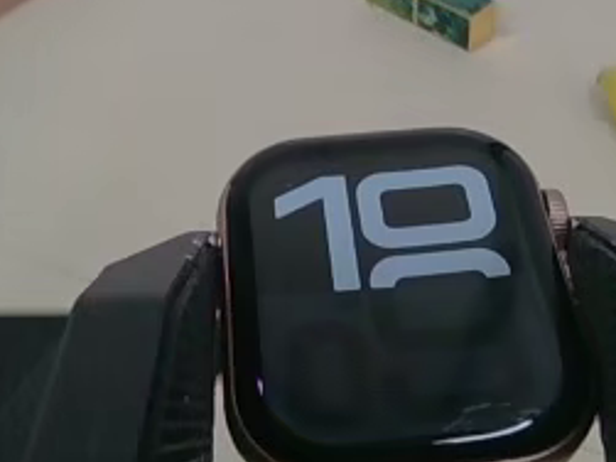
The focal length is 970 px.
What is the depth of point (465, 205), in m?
0.101
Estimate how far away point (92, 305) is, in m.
0.077
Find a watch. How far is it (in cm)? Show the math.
Pixel: (406, 355)
Endpoints: (228, 328), (570, 300)
Size in the image = √((570 - 228)² + (328 - 300)²) = 343 px
Physical size ≈ 3.4 cm
Depth = focal length · physical size / size in the image = 970 · 3.4 / 343 = 9.6 cm
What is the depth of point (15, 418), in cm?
6.6
